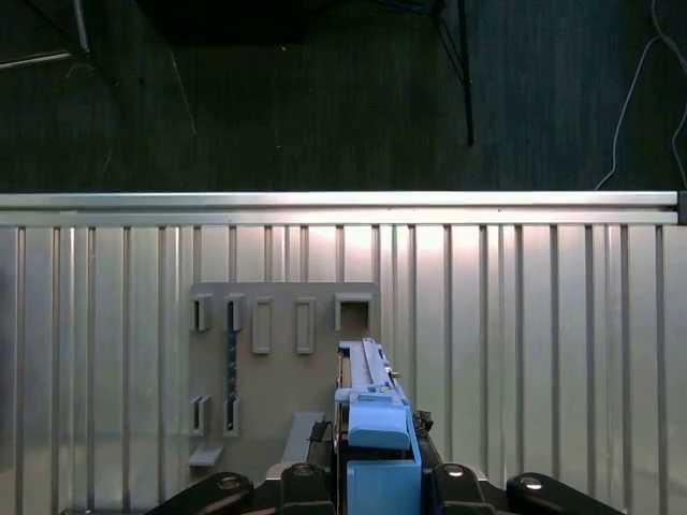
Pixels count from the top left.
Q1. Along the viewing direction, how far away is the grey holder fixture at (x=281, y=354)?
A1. Roughly 457 mm.

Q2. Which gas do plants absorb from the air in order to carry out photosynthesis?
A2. Plants absorb carbon dioxide from the air for photosynthesis.

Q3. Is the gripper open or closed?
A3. Closed around a light-blue object.

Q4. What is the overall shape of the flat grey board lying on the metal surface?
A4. Roughly rectangular.

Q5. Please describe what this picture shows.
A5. A black robotic gripper with a light-blue object at its jaws is seen above a grooved metal surface bearing a grey fixture board, with a dark floor and some cables beyond.

